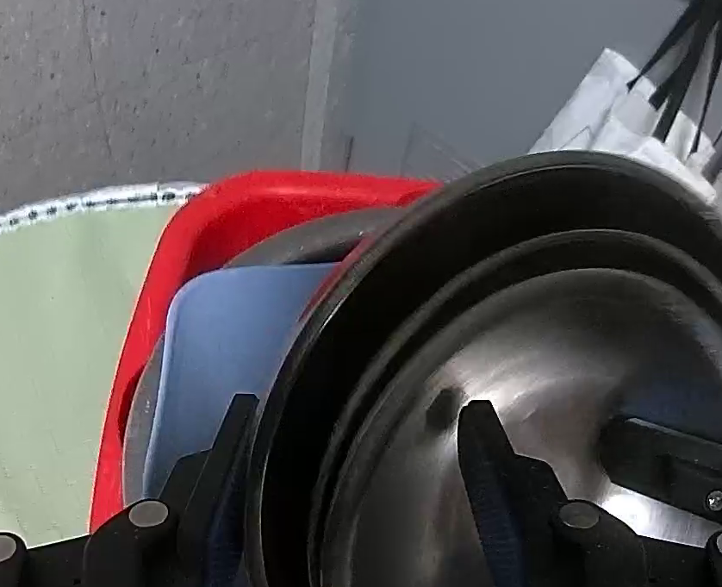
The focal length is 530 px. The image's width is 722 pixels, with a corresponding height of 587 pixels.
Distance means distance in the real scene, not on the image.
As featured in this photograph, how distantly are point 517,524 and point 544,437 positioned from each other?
0.064m

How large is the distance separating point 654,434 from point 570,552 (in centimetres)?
7.5

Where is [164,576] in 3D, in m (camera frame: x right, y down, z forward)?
(-0.031, 0.046, 0.073)

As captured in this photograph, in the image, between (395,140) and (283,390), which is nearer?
(283,390)

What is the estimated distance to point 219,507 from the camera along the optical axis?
0.286ft

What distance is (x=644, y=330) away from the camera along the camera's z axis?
5.50 inches

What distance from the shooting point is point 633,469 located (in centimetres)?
13.7

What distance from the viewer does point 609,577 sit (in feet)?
0.212

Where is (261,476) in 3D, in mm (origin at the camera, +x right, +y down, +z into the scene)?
(-20, 37, 104)

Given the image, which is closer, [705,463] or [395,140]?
[705,463]

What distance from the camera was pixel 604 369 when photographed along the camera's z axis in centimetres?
14.2

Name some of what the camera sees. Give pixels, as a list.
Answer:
- blue square plate [232, 337]
- red basin [223, 225]

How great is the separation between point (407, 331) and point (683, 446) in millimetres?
88

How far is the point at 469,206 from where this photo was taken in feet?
0.371

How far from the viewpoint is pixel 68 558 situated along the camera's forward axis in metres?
0.075

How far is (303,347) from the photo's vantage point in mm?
103

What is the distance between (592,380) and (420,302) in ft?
0.219
